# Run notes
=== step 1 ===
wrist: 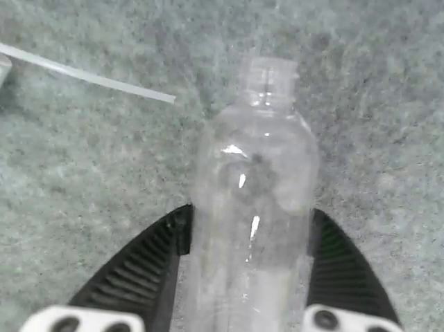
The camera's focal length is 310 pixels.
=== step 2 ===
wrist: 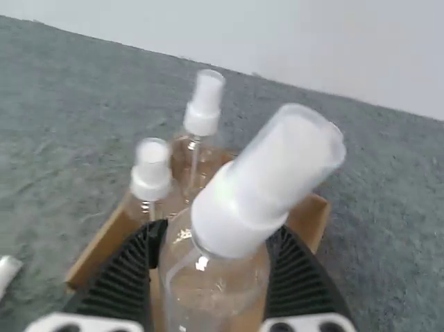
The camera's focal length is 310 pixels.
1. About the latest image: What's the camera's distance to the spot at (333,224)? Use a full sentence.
From where the picture was taken, the spot at (333,224) is about 39.2 centimeters away.
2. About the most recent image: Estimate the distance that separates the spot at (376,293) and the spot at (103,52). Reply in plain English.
Straight-line distance, the spot at (376,293) to the spot at (103,52): 52.0 centimeters.
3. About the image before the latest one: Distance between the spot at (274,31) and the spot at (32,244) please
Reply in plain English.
Straight-line distance, the spot at (274,31) to the spot at (32,244): 15.0 centimeters.
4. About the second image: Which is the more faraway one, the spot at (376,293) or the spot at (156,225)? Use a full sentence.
Seen from the camera, of the spot at (376,293) and the spot at (156,225) the further one is the spot at (376,293).
